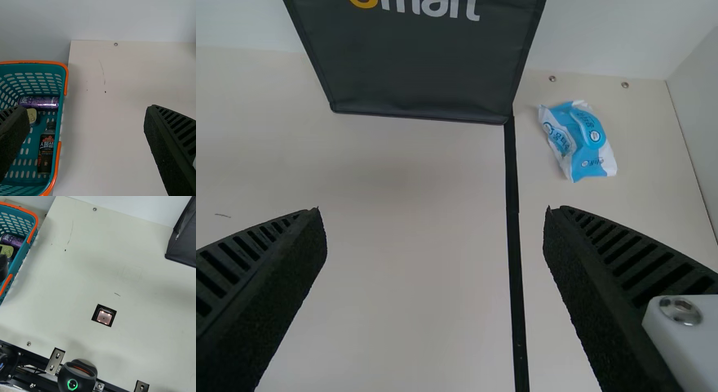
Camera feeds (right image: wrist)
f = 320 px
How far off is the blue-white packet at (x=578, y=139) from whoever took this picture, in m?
About 0.465 m from the camera.
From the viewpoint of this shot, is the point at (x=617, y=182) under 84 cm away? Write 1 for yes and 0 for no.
1
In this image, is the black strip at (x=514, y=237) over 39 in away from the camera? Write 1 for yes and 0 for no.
0
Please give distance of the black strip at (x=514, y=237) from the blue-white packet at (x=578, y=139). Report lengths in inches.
approx 6.7 in
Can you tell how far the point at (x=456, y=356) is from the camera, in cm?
38.4 cm, roughly.
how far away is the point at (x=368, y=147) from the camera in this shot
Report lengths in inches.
The camera is 19.6 in from the point at (x=368, y=147).
